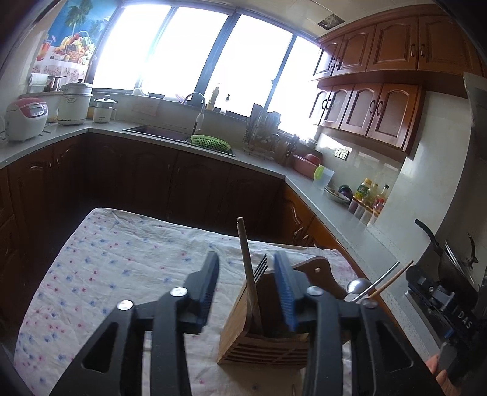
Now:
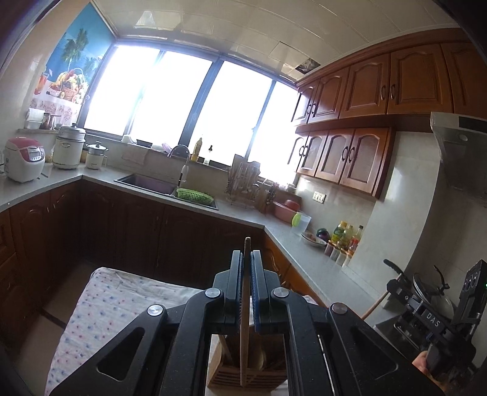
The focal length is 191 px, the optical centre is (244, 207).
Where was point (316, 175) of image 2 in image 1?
[340, 128]
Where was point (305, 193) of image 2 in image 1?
[326, 150]
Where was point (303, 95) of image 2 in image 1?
[325, 50]
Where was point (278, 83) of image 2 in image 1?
[298, 37]
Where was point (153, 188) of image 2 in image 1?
[165, 135]
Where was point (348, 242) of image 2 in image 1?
[372, 200]
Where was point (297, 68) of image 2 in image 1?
[319, 24]
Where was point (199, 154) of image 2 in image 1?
[215, 104]
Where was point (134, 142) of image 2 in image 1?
[145, 94]
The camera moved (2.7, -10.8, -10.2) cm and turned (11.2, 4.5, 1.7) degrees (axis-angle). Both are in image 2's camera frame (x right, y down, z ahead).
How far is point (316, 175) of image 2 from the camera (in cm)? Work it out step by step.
In image 1: (340, 128)
Lens distortion: too large to triangulate
Depth ≈ 164.7 cm
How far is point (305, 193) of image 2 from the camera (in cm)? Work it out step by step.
In image 1: (326, 150)
Lens distortion: too large to triangulate
Depth ≈ 205.1 cm
